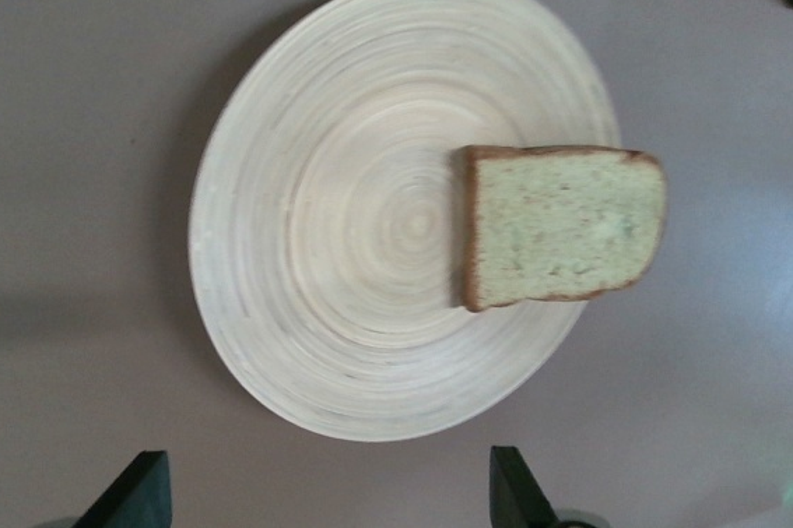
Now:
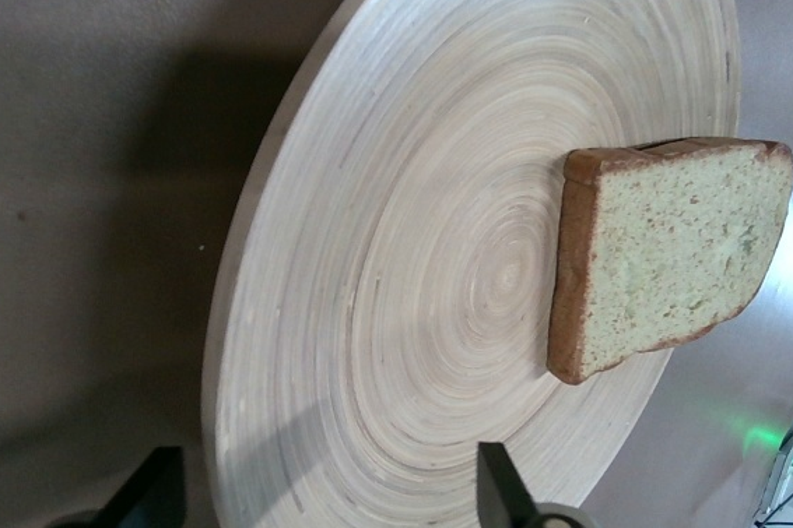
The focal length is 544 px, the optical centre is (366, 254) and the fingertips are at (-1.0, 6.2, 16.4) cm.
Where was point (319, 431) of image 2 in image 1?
[263, 277]
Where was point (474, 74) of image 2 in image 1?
[371, 89]
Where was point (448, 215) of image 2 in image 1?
[362, 173]
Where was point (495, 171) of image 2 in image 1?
[400, 150]
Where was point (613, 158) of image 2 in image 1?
[490, 150]
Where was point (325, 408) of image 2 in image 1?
[269, 266]
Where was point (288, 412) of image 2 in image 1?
[241, 256]
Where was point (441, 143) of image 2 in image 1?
[350, 127]
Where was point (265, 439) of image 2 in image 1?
[223, 260]
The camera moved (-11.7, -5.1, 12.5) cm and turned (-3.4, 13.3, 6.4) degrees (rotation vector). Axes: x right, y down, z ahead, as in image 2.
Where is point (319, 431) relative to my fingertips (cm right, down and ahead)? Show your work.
Match in image 1: (263, 277)
Lens distortion: small
With the camera's turn undone = (263, 277) rotated by (3.4, -13.3, -6.4) degrees = (126, 265)
Disparity in x = 126 − 319 = -193 px
Pixels from centre = 126 − 366 = -240 px
Depth = (focal length × move right − pixels from centre × move ahead) ÷ disparity = (544 × (-11.7) − (-240) × 12.5) ÷ (-193) = (-6364.8 − (-3000)) ÷ (-193) = -3364.8 ÷ (-193) = 17.4 cm
Right of the camera = (x − centre x) × depth ÷ focal length = (319 − 366) × 17.4 ÷ 544 = -1.5 cm
Down from the camera = (y − centre y) × depth ÷ focal length = (431 − 254) × 17.4 ÷ 544 = 5.7 cm
From the fingertips = (right, down, depth) − fingertips = (-1.5, 5.7, 17.4) − (-1.0, 6.2, 16.4) = (-0.5, -0.5, 1.0) cm
Between the fingers? maybe
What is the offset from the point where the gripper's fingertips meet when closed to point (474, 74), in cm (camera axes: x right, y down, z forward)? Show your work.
Match in image 1: (371, 89)
Lens distortion: small
With the camera's turn undone = (371, 89) rotated by (3.4, -13.3, -6.4) degrees = (220, 55)
Disparity in x = 220 − 474 = -254 px
Pixels from centre = 220 − 366 = -146 px
Depth = (focal length × move right − pixels from centre × move ahead) ÷ disparity = (544 × (-11.7) − (-146) × 12.5) ÷ (-254) = (-6364.8 − (-1825)) ÷ (-254) = -4539.8 ÷ (-254) = 17.9 cm
Right of the camera = (x − centre x) × depth ÷ focal length = (474 − 366) × 17.9 ÷ 544 = 3.6 cm
Down from the camera = (y − centre y) × depth ÷ focal length = (74 − 254) × 17.9 ÷ 544 = -5.9 cm
From the fingertips = (right, down, depth) − fingertips = (3.6, -5.9, 17.9) − (-1.0, 6.2, 16.4) = (4.6, -12.1, 1.5) cm
Between the fingers? no
